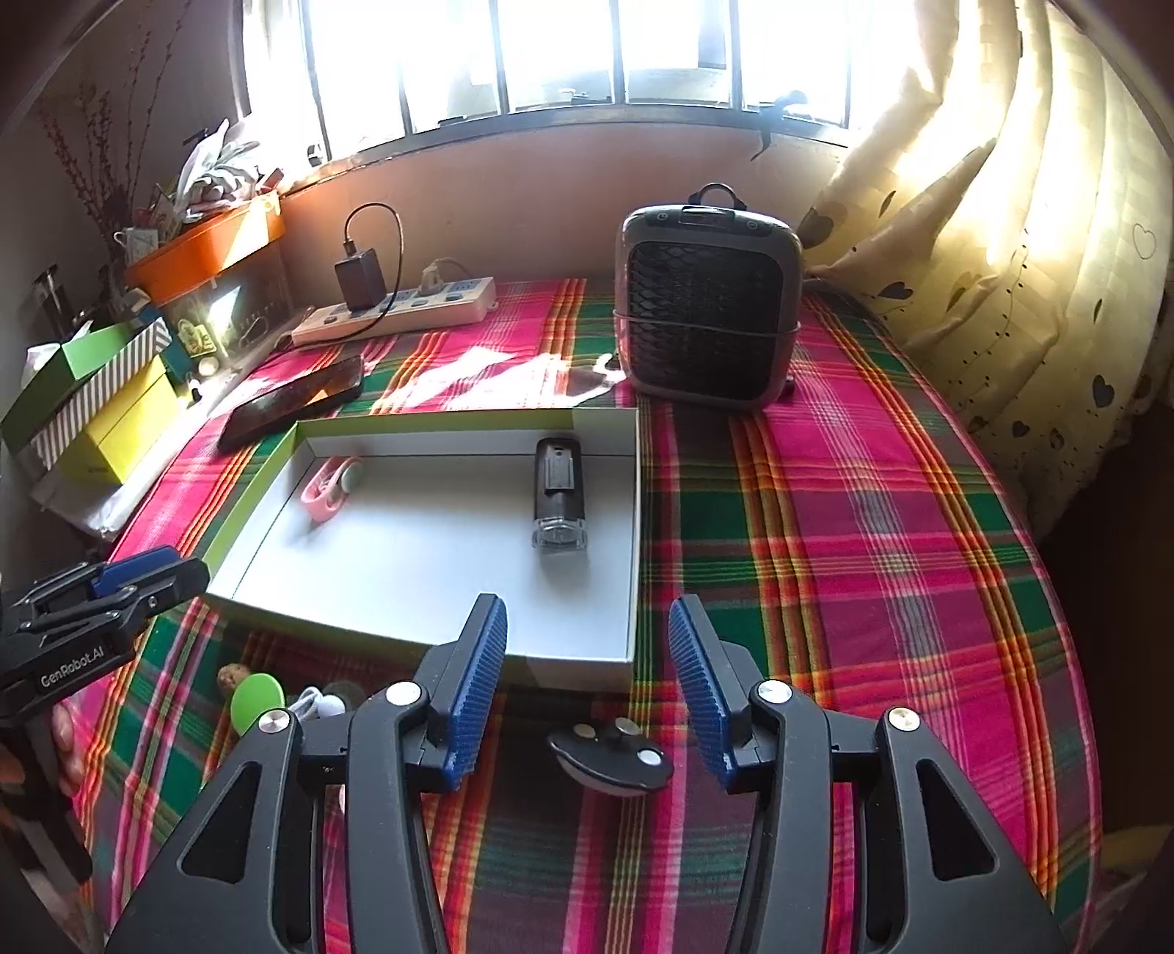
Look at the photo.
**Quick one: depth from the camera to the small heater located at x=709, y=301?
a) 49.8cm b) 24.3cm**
b

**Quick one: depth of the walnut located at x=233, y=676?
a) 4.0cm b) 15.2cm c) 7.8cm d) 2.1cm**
b

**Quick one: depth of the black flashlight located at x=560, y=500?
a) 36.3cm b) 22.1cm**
b

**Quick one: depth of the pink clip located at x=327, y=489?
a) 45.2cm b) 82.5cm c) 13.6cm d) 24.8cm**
d

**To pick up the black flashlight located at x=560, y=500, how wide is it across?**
2.5cm

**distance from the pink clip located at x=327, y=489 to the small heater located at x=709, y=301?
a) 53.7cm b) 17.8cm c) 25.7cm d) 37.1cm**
c

